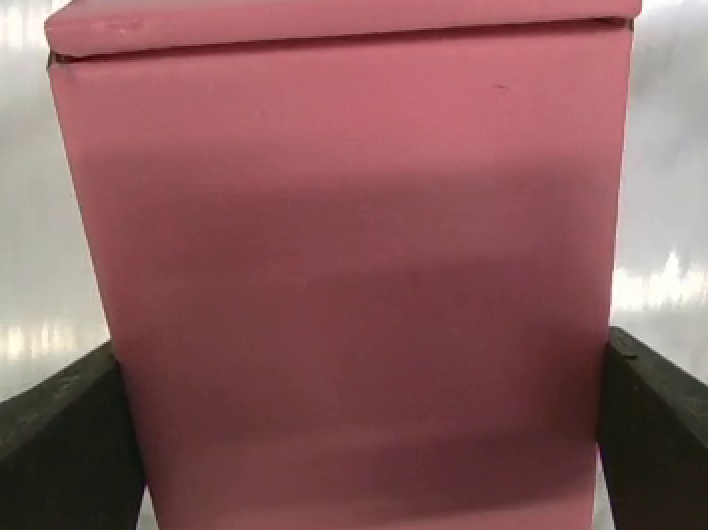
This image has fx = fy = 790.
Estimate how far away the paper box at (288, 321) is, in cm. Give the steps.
Physical size ≈ 7.8 cm
Edge pixels: (112, 335), (609, 297)
Size in pixels = √((609 − 112)² + (335 − 297)²) = 498 px
Depth = focal length × physical size ÷ size in pixels = 790 × 7.8 ÷ 498 = 12.4 cm
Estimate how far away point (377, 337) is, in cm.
12.5
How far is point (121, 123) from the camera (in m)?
0.107
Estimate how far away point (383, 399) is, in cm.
13.0
